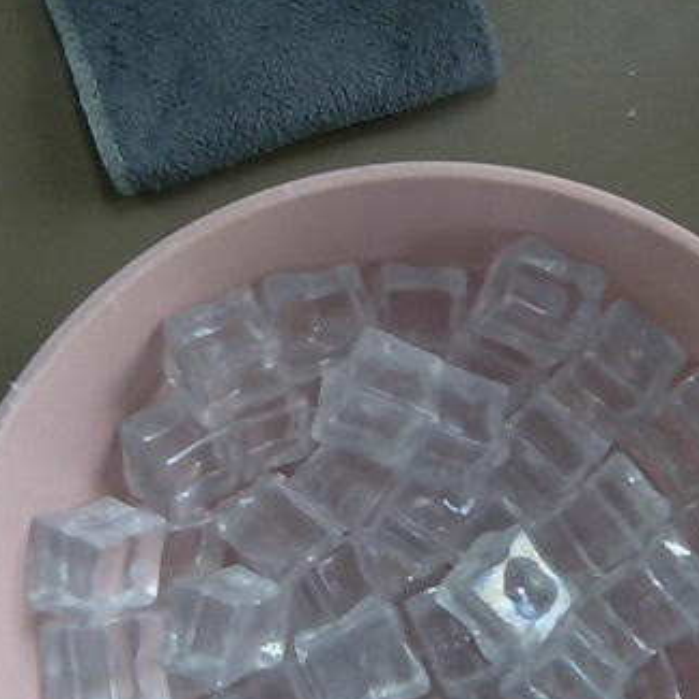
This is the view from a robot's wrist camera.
Q1. The ice near (95, 553): how wide? Use centimetres. No need to be exact.
A1. 3 centimetres

